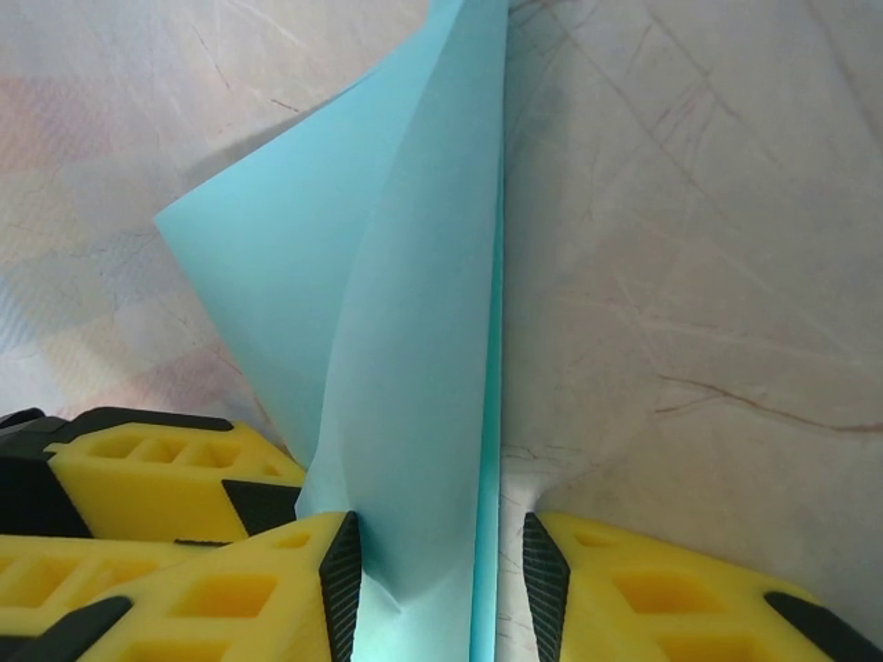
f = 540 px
the paper at (400, 317) depth estimate (inches) = 3
